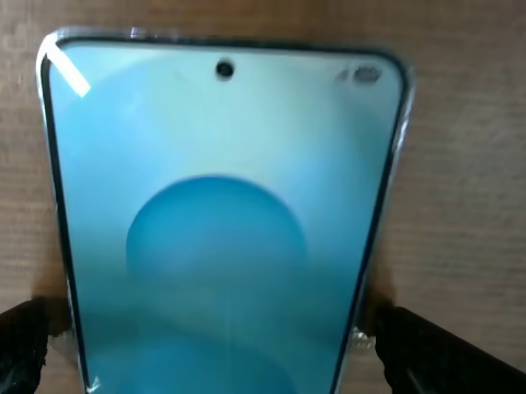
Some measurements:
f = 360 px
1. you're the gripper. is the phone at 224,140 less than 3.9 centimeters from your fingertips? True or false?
False
